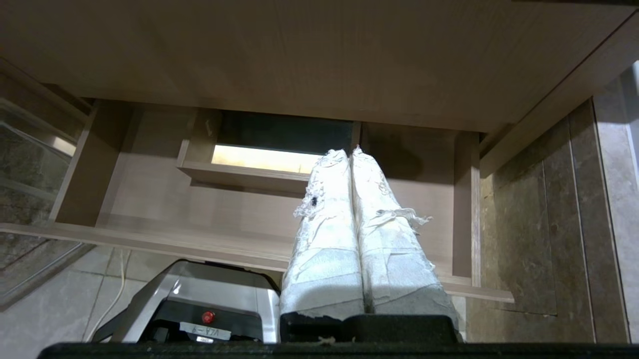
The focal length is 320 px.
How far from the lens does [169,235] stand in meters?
0.818

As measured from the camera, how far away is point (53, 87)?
72.2 cm

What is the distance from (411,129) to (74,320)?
117.3 centimetres

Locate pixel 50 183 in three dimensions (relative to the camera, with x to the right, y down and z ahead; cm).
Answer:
(-71.0, 0.3, 83.6)

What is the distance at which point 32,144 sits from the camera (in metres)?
0.785

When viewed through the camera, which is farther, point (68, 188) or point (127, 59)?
point (68, 188)

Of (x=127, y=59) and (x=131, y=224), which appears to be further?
(x=131, y=224)

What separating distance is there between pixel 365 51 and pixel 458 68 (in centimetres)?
14.5

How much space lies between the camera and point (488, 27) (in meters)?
0.408

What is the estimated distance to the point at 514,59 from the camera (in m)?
0.458

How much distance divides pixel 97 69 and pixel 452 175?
2.712ft

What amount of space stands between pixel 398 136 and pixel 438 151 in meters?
0.112

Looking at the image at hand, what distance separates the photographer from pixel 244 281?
30.58 inches

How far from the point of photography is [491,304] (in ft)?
2.594

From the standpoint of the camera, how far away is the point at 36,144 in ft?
2.601

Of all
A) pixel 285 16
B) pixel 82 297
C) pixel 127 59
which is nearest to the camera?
pixel 285 16

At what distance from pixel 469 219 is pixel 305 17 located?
0.527 metres

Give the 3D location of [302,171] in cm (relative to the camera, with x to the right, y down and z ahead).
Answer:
(-4.8, -2.9, 87.3)

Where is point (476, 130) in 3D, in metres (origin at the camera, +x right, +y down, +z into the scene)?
(0.333, -0.110, 0.681)

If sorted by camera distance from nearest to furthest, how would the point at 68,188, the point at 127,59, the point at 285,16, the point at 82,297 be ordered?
the point at 285,16 → the point at 127,59 → the point at 68,188 → the point at 82,297

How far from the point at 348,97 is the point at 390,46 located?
15.5 centimetres

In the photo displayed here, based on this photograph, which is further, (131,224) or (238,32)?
(131,224)

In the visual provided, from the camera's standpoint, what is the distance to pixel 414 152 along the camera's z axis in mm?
852
